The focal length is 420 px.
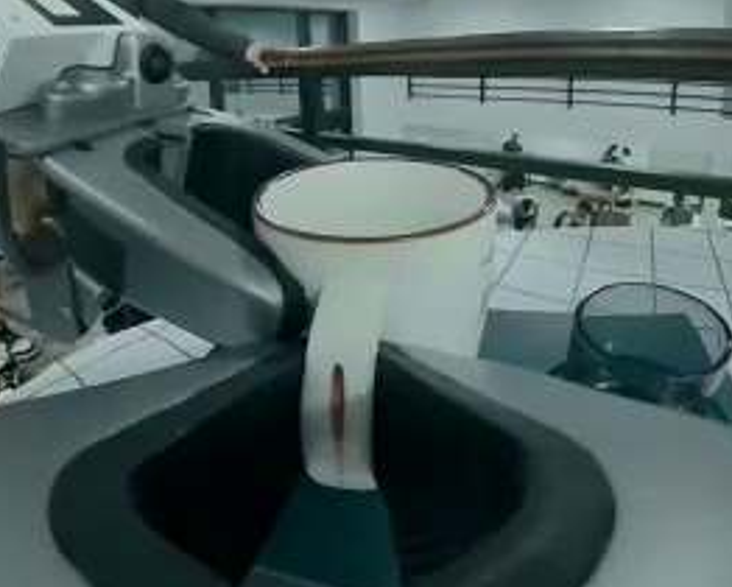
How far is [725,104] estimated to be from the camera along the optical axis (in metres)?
3.889

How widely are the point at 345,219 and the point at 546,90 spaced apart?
6371 mm

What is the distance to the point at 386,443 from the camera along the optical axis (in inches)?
4.35

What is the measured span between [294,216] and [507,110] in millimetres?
6502

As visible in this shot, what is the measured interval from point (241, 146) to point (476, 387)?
0.474 ft

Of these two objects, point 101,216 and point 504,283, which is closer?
point 101,216

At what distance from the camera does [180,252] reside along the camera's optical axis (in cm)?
10.2

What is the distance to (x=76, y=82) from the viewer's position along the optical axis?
12.2cm

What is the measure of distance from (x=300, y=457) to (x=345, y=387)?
1.02 inches

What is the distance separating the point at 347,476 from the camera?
0.119 meters

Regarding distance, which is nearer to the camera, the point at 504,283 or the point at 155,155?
the point at 155,155

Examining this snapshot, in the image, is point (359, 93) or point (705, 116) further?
point (359, 93)

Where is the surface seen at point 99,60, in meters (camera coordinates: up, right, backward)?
(0.088, -0.111, -0.135)

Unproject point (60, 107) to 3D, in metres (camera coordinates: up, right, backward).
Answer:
(0.057, -0.108, -0.116)

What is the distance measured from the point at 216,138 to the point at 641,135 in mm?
6056

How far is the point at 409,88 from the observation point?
21.161 ft

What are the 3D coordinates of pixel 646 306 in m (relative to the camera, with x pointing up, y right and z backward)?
(-0.010, 0.102, -0.145)

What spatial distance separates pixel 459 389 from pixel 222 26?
127.9cm

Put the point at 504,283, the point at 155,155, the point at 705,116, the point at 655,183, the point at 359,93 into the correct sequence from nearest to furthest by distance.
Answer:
the point at 155,155 < the point at 504,283 < the point at 655,183 < the point at 705,116 < the point at 359,93

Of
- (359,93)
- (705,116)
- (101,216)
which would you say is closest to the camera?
(101,216)

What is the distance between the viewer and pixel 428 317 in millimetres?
119

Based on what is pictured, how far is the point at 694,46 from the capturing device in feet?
1.450

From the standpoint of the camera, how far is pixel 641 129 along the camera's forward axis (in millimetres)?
4641
